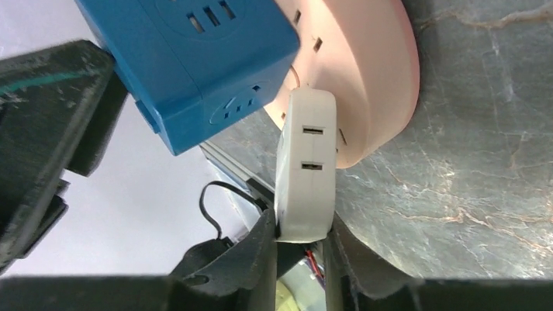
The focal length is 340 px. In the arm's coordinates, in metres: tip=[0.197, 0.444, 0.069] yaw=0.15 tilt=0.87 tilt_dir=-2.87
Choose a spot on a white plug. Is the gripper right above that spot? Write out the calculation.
White plug: pixel (305, 169)
Where the gripper would land: (394, 146)
Gap right in the image ≈ 0.000 m
Gap up in the image ≈ 0.033 m (measured parallel to the ground, though from here the point appears below the landing spot)
Image right, in the arm's axes = (cos(yaw), sin(yaw)) = (cos(0.15), sin(0.15)) = (0.989, 0.149)
Image up, in the arm's axes = (-sin(yaw), cos(yaw)) = (-0.149, 0.989)
Move = gap right × image right + gap up × image up = 0.000 × (0.989, 0.149) + 0.033 × (-0.149, 0.989) = (-0.005, 0.033) m
Target = tip + move = (0.197, 0.444) + (-0.005, 0.033) = (0.192, 0.477) m
Distance to move = √((-0.005)² + 0.033²) = 0.033 m
Lined up (within 0.02 m)? 0.033 ≥ 0.02, so no
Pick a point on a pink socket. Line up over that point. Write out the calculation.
Pink socket: pixel (367, 77)
Where the gripper would land: (394, 146)
Gap right in the image ≈ -0.005 m
Gap up in the image ≈ 0.055 m
Image right, in the arm's axes = (cos(yaw), sin(yaw)) = (cos(0.15), sin(0.15)) = (0.989, 0.149)
Image up, in the arm's axes = (-sin(yaw), cos(yaw)) = (-0.149, 0.989)
Move = gap right × image right + gap up × image up = -0.005 × (0.989, 0.149) + 0.055 × (-0.149, 0.989) = (-0.013, 0.054) m
Target = tip + move = (0.197, 0.444) + (-0.013, 0.054) = (0.184, 0.498) m
Distance to move = √((-0.013)² + 0.054²) = 0.056 m
Lined up already (within 0.02 m)? 0.056 ≥ 0.02, so no
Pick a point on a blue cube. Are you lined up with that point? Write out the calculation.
Blue cube: pixel (195, 53)
Where the gripper would land: (394, 146)
Gap right in the image ≈ -0.052 m
Gap up in the image ≈ 0.058 m
Image right, in the arm's axes = (cos(yaw), sin(yaw)) = (cos(0.15), sin(0.15)) = (0.989, 0.149)
Image up, in the arm's axes = (-sin(yaw), cos(yaw)) = (-0.149, 0.989)
Move = gap right × image right + gap up × image up = -0.052 × (0.989, 0.149) + 0.058 × (-0.149, 0.989) = (-0.060, 0.050) m
Target = tip + move = (0.197, 0.444) + (-0.060, 0.050) = (0.137, 0.494) m
Distance to move = √((-0.060)² + 0.050²) = 0.078 m
Lined up (within 0.02 m)? 0.078 ≥ 0.02, so no
